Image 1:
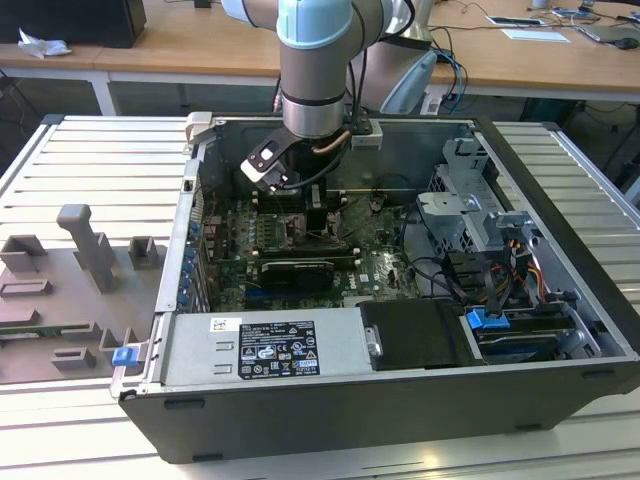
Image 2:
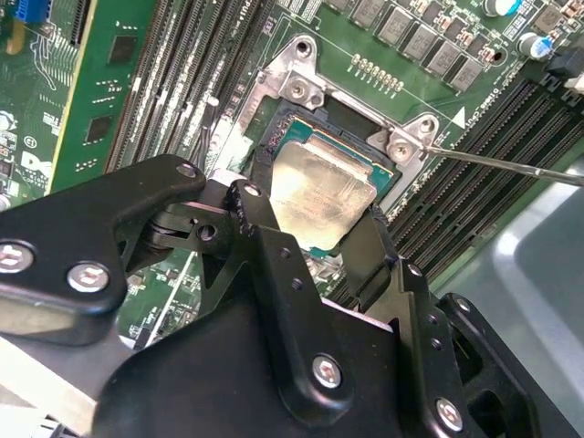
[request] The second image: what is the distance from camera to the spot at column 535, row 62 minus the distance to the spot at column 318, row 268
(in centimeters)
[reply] -5.0 centimeters
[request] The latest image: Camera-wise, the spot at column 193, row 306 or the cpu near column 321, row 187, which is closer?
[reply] the cpu near column 321, row 187
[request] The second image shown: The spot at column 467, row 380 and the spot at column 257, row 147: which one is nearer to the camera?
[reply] the spot at column 467, row 380
